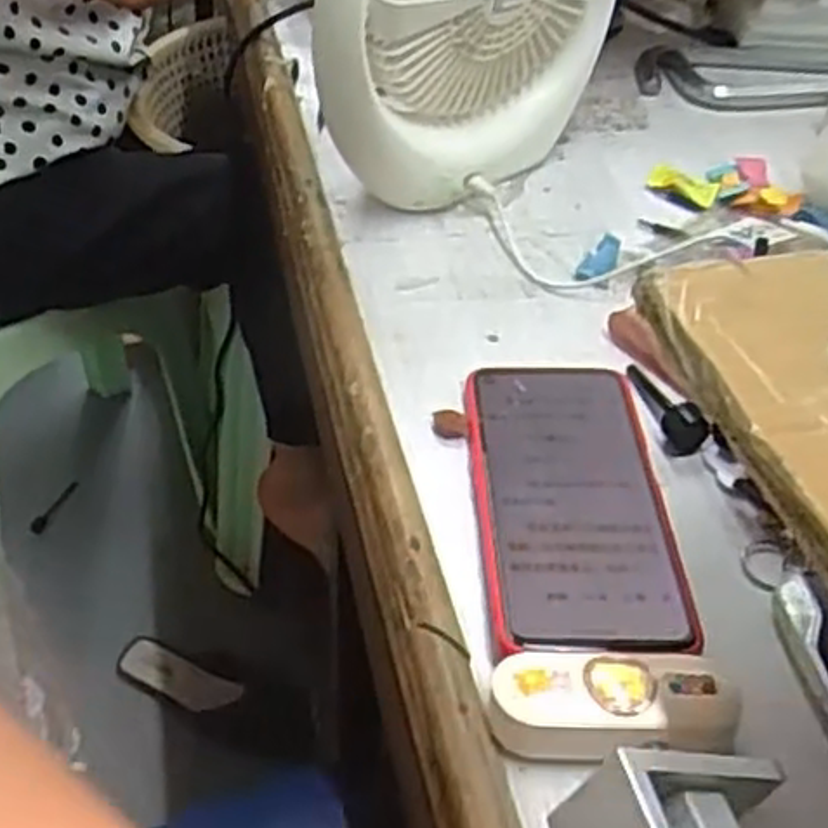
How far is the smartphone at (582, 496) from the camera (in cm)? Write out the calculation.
Edges: (582, 368), (582, 650)
True size across the view ≈ 11.9 cm
Size in pixels = 650 − 368 = 282 px
Focal length ≈ 1110 px
Distance from the camera = focal length × true size / size in pixels = 1110 × 11.9 / 282 = 46.8 cm
